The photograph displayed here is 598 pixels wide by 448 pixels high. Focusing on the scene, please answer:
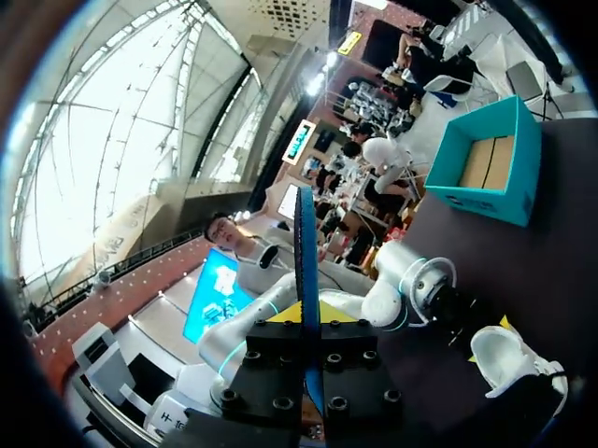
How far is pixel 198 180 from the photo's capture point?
4992 millimetres

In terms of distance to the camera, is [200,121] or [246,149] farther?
[246,149]

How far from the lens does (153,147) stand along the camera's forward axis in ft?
10.285

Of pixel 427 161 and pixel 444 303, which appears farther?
pixel 427 161

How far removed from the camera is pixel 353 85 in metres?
3.579

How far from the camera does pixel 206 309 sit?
1.502 metres

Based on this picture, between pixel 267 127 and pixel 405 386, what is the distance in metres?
7.034

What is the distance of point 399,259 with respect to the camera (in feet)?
1.417

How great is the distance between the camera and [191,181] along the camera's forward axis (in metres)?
4.673

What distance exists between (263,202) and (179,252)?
4.643 meters

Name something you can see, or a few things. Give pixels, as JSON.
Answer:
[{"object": "insole", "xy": [305, 244]}]

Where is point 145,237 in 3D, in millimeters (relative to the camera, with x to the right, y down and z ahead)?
(-4130, 193, 3548)

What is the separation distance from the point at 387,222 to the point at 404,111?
301.9 centimetres

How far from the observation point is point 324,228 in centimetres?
301.7

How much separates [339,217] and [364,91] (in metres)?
3.282

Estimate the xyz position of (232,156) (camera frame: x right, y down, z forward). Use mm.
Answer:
(-2680, -2444, 5843)

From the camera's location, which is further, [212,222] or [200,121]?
[200,121]

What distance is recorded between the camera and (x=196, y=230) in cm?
538.6
